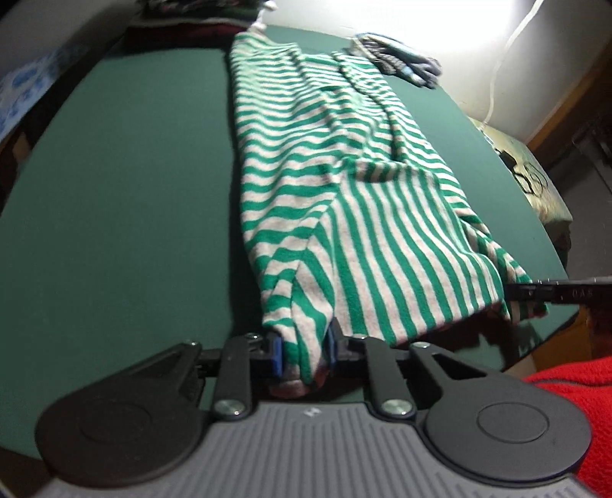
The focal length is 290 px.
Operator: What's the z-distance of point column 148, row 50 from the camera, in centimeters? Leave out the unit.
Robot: 33.6
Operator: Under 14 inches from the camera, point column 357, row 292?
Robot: yes
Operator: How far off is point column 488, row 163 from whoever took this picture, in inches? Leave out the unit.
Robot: 17.7
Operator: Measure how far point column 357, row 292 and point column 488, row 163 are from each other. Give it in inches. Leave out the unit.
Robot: 17.5
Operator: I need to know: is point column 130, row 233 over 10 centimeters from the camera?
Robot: yes
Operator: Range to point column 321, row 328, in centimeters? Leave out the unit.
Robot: 14.3
